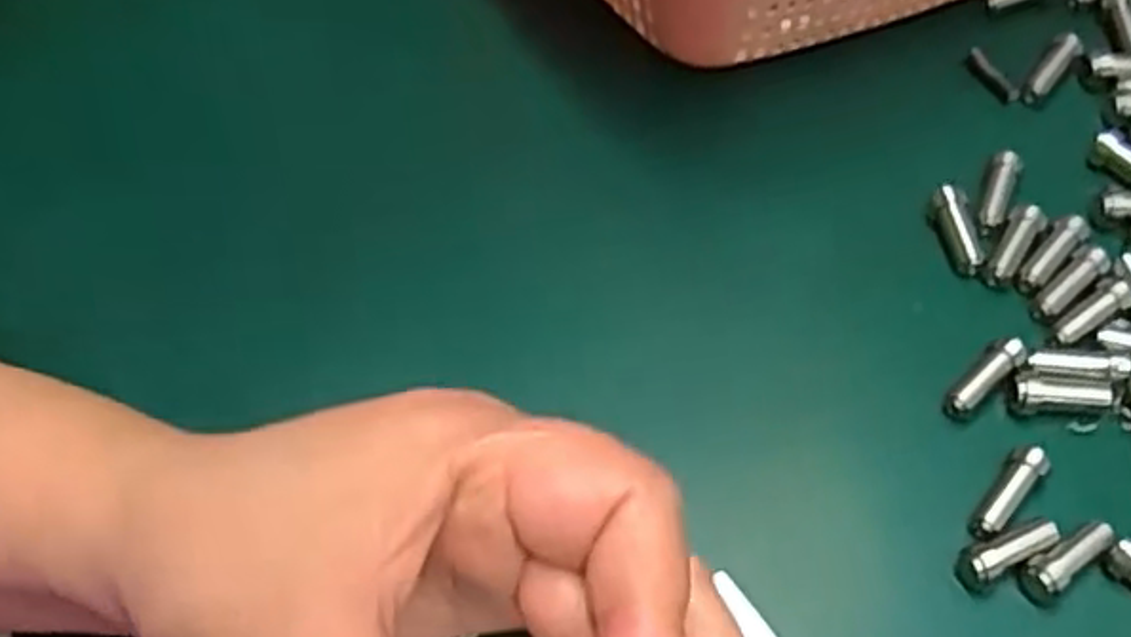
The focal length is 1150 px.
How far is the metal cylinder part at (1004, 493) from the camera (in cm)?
29.7
